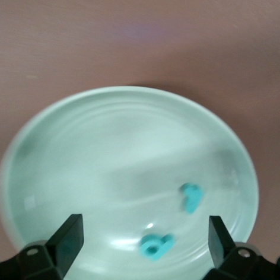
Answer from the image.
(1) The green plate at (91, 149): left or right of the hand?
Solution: left
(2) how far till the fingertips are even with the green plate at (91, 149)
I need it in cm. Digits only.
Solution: 2.5
